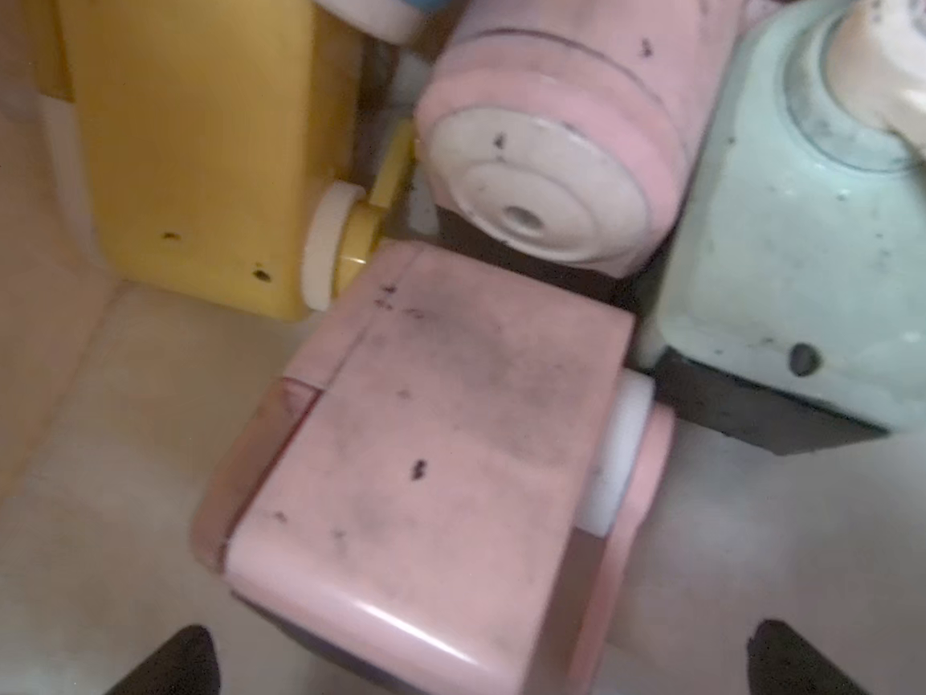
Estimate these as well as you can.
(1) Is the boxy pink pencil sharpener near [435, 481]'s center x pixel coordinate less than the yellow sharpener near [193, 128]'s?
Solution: no
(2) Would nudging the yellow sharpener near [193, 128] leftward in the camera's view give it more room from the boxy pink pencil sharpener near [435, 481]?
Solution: yes
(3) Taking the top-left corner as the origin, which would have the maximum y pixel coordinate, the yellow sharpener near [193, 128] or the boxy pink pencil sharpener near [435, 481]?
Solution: the boxy pink pencil sharpener
